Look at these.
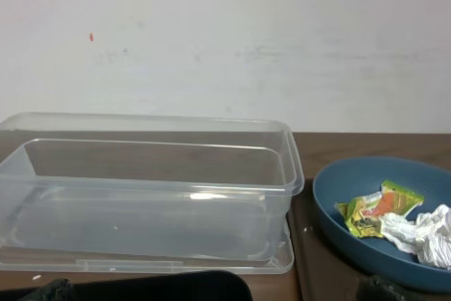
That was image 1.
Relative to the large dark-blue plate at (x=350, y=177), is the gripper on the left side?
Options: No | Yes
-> Yes
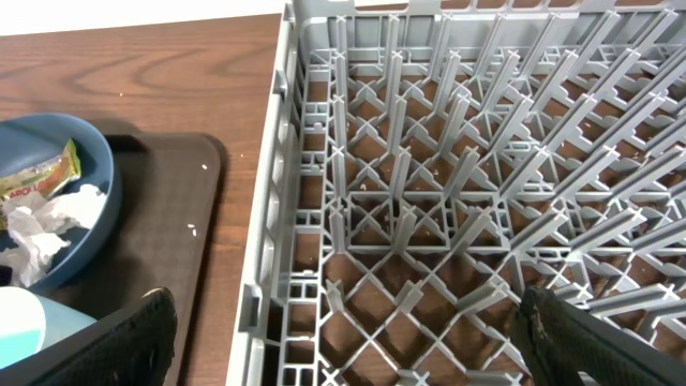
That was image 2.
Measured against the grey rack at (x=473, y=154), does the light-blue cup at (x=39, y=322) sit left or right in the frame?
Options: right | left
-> left
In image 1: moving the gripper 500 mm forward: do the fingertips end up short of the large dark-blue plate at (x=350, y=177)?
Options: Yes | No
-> No
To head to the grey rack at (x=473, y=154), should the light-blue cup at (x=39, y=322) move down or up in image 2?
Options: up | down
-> up
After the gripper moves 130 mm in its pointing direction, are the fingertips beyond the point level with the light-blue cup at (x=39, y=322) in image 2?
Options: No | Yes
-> Yes
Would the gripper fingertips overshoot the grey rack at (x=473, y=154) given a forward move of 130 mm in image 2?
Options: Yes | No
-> No
